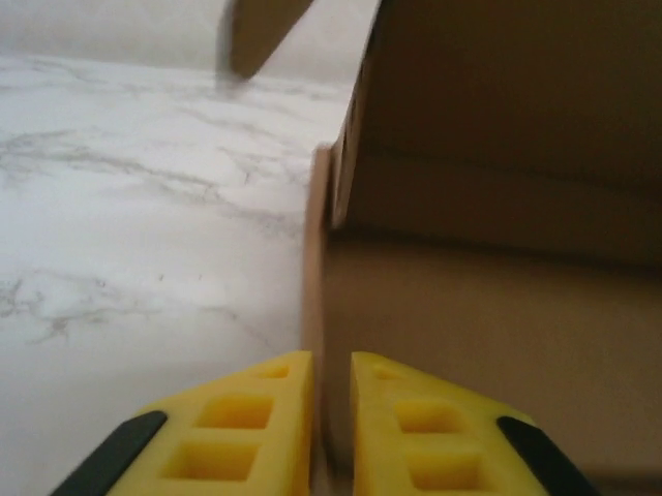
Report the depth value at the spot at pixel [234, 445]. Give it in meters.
Approx. 0.058 m
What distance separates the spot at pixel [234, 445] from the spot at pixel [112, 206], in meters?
Approx. 0.214 m
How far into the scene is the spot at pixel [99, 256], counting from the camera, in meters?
Approx. 0.200 m
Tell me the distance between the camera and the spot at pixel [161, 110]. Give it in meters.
Approx. 0.346 m
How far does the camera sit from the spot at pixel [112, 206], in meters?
Approx. 0.233 m
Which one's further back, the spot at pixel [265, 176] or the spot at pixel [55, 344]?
The spot at pixel [265, 176]
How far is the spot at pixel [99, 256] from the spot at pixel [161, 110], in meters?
Approx. 0.193 m
